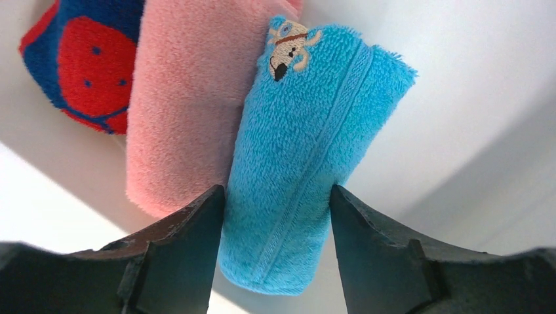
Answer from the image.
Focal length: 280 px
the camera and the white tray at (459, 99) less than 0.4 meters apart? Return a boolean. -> true
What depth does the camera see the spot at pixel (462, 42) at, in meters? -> Around 0.148 meters.
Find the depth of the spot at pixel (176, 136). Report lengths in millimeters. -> Looks like 139 millimeters.
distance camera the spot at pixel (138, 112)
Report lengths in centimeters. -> Roughly 13.7 centimeters from the viewpoint.
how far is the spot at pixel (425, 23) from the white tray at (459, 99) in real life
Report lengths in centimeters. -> Roughly 4.6 centimeters in a straight line.
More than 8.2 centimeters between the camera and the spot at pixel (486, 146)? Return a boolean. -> true
